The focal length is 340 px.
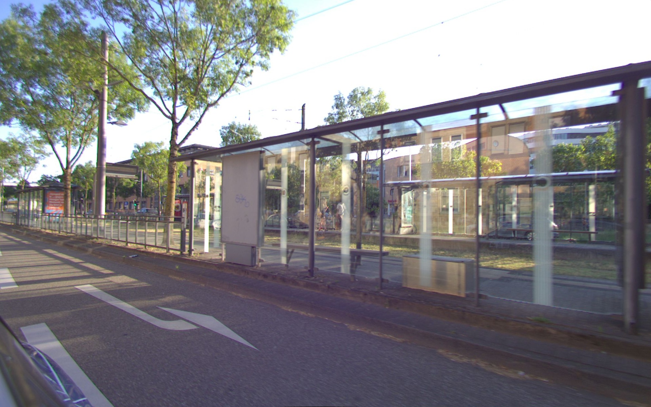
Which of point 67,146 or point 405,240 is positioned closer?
point 405,240

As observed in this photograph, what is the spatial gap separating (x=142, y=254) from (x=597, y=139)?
2563cm

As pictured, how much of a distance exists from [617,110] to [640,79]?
1337mm

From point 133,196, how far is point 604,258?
77572 millimetres

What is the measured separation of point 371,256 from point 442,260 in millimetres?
2182

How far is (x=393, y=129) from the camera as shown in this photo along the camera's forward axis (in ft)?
15.8

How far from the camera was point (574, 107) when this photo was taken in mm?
4629

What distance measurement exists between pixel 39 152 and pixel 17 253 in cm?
2191

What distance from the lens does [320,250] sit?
1226 centimetres

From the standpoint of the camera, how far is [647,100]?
3.05 metres

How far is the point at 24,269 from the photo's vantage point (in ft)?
27.0

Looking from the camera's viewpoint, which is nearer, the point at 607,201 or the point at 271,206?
the point at 607,201

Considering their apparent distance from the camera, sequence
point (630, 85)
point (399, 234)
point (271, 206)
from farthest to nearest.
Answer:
point (271, 206) → point (399, 234) → point (630, 85)

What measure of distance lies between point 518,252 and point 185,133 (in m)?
11.8

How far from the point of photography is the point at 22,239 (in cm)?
1666

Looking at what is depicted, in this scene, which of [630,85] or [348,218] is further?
[348,218]

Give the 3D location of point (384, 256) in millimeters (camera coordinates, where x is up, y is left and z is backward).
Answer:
(-1703, -2075, -10989)

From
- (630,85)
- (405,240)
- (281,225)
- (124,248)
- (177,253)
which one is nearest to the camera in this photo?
(630,85)

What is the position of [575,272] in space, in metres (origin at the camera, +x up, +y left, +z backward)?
(-1.63, -6.12, -8.12)

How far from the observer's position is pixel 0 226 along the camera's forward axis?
27.0m

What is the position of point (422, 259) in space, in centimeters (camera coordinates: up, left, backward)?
(-166, -305, -1012)

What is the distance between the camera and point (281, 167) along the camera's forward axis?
6.20m

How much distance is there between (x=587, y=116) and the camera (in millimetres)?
4590
